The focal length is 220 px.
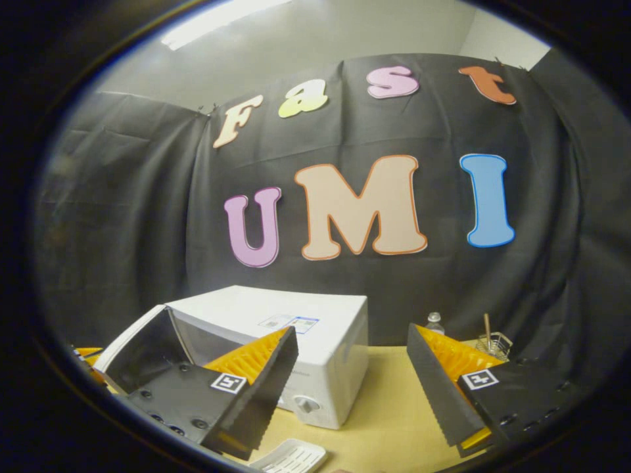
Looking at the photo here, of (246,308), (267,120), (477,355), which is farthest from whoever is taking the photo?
(267,120)

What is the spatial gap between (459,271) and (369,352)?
1.227ft

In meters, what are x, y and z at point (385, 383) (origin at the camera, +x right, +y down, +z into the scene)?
(0.145, 0.397, 0.360)

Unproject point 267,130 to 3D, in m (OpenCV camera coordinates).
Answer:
(-0.217, -0.488, 0.745)

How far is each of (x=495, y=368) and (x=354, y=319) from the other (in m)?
0.30

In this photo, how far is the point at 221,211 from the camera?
0.83 meters

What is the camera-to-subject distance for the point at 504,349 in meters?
0.26

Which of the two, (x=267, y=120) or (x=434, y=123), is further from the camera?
(x=267, y=120)

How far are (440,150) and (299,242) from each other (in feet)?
1.73

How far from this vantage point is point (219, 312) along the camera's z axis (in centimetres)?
37.8

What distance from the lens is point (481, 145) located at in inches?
15.99

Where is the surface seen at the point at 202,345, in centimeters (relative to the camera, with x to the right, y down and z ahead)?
(-30.5, 30.4, 40.9)

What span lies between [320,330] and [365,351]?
0.705 feet

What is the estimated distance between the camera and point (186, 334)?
37.9 centimetres

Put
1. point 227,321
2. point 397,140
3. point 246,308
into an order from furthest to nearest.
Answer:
point 397,140
point 246,308
point 227,321

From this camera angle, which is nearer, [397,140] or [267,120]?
[397,140]

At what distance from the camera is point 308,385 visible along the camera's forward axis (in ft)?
0.70

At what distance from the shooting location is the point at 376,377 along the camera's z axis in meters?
0.39

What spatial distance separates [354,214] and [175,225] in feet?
2.98

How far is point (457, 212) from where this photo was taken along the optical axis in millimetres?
453

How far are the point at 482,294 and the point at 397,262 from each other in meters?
0.27

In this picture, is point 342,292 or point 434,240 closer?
point 434,240

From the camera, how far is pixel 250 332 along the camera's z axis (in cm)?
29.4
